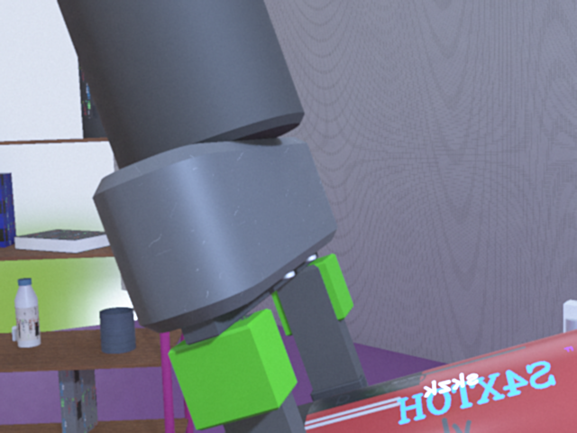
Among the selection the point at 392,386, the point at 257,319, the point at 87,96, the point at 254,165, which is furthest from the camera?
the point at 87,96

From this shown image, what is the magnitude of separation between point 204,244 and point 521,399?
11.5 cm

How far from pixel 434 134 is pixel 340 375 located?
3371 mm

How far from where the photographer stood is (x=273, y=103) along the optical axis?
0.254m

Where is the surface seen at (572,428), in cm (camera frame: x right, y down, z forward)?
(8.7, 6.5, 22.6)

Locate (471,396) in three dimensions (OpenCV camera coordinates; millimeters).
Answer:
(61, 60, 246)

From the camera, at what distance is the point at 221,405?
0.222 metres

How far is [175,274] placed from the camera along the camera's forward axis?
209 mm

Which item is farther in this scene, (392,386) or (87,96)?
(87,96)

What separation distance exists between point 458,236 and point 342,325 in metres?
3.328

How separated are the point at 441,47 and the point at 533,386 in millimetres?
3442

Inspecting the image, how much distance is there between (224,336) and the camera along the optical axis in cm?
21.9

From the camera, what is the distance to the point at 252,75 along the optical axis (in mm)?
250

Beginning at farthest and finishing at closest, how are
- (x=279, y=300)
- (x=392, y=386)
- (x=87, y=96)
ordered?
(x=87, y=96), (x=279, y=300), (x=392, y=386)

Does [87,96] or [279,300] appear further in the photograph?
[87,96]

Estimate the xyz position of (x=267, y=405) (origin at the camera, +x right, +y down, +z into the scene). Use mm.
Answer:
(-6, 56, 218)

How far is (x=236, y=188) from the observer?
0.226m

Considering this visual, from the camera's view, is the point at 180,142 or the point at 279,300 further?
the point at 279,300

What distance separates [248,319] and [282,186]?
0.063 m

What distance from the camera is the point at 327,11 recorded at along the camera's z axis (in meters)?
3.971

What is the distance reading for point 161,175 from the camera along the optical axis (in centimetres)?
20.7

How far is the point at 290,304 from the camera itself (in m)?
0.322

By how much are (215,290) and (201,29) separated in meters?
0.090
